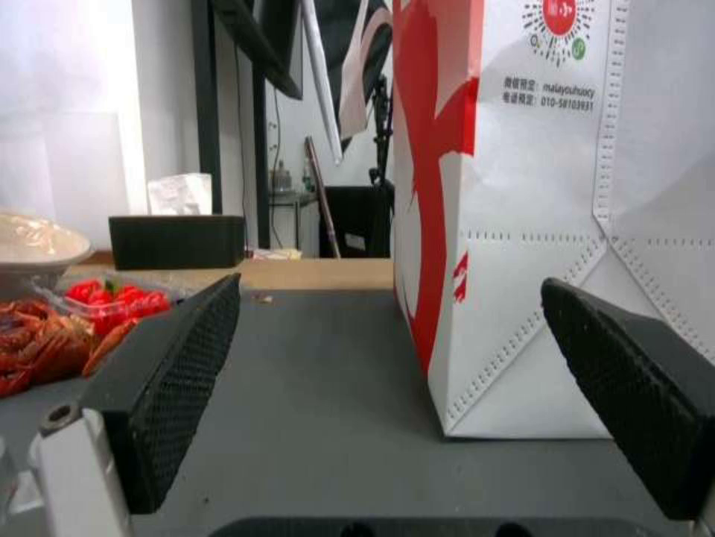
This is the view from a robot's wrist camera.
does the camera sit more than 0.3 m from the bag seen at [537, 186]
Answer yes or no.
No
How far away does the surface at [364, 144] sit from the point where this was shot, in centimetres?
I'd estimate 265 cm.
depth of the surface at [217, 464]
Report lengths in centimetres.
Looks like 21 cm.
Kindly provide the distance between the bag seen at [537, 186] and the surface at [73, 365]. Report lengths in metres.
~0.37 m
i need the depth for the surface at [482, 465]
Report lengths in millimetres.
About 198 mm from the camera.
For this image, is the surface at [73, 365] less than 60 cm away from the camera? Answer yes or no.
Yes
